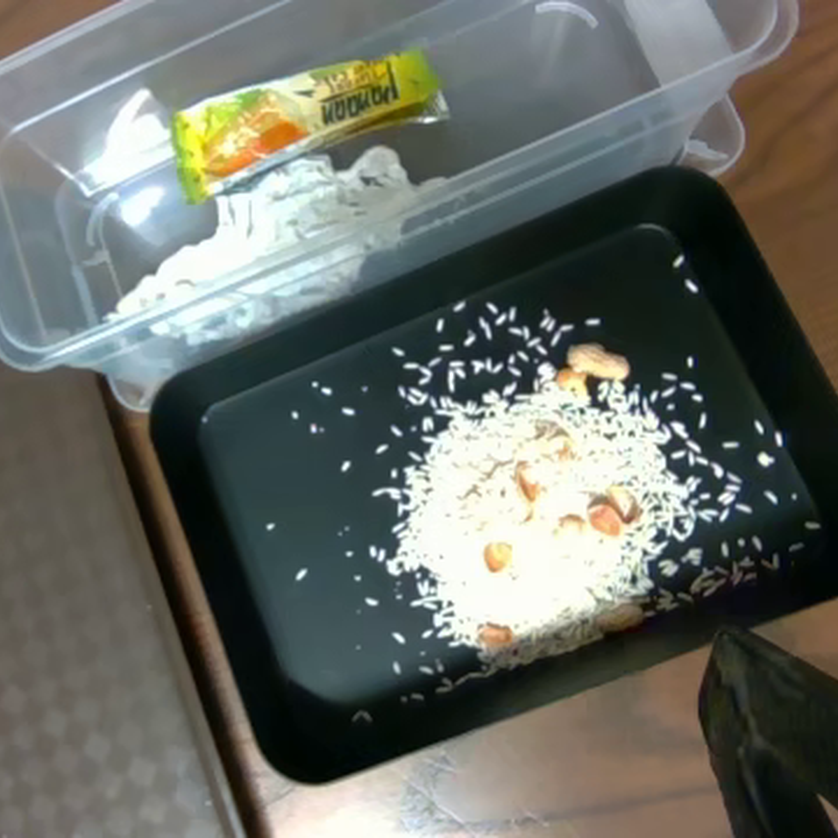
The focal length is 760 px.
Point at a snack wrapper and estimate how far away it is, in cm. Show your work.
Location: (266, 124)
Edge pixels: (178, 159), (431, 72)
Span in pixels = sqrt((431 - 178)^2 + (159 - 72)^2) = 268 px
Physical span ≈ 13.2 cm
Distance from the camera = focal length * physical span / span in pixels = 760 * 13.2 / 268 = 37.4 cm
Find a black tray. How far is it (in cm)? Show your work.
Location: (638, 259)
Edge pixels: (205, 583), (814, 358)
Span in pixels = sqrt((814 - 205)^2 + (583 - 358)^2) = 649 px
Physical span ≈ 27.5 cm
Distance from the camera = focal length * physical span / span in pixels = 760 * 27.5 / 649 = 32.2 cm
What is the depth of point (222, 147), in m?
0.366
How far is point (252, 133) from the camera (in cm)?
36.6
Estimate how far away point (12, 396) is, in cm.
40.0
